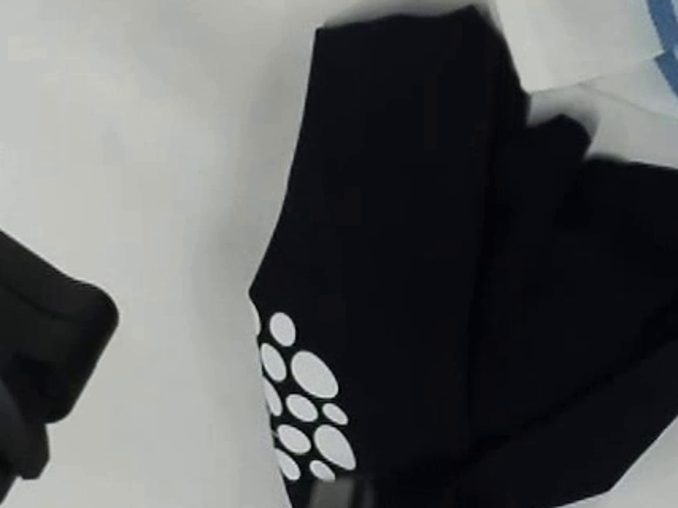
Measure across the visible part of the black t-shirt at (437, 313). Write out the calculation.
True span ≈ 21.9 cm
Edge pixels: (283, 207), (641, 454)
Apparent span = √((641 − 283)² + (454 − 207)²) = 435 px
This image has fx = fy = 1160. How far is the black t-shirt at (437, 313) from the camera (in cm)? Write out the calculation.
Depth = focal length × true span ÷ apparent span = 1160 × 21.9 ÷ 435 = 58.4 cm
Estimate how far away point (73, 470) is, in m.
0.666
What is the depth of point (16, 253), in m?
0.400
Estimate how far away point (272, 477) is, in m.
0.660
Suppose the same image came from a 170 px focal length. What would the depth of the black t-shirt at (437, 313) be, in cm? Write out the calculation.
Depth = focal length × true span ÷ apparent span = 170 × 21.9 ÷ 435 = 8.6 cm
